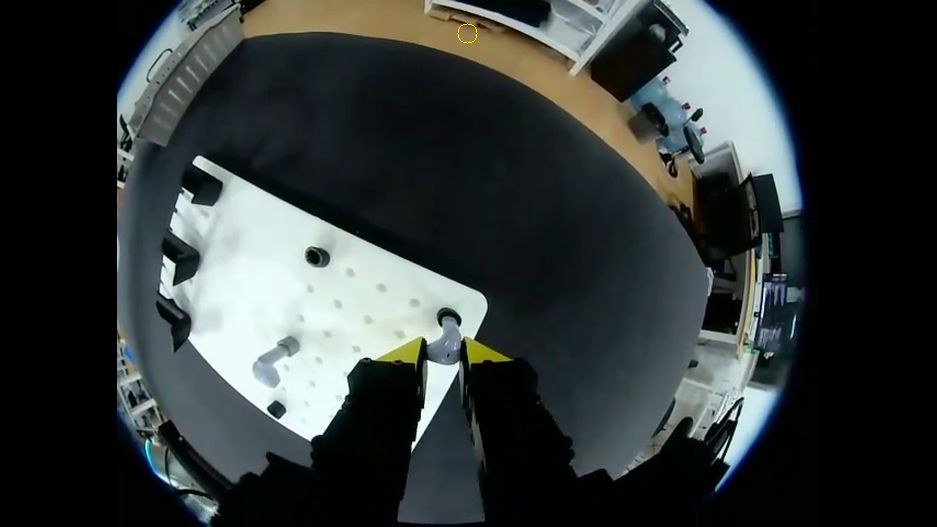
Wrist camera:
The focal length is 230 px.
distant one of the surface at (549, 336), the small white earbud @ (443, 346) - the surface at (549, 336)
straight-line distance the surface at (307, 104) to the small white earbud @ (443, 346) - 19.6 centimetres
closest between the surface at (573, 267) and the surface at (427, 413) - the surface at (427, 413)
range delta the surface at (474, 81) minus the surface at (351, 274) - 2.5 centimetres
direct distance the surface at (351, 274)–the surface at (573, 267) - 14.5 centimetres
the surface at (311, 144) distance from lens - 12.8 centimetres
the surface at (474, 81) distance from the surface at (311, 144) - 13.3 centimetres
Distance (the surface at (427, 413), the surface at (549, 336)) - 9.6 centimetres
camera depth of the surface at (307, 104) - 12.8 centimetres
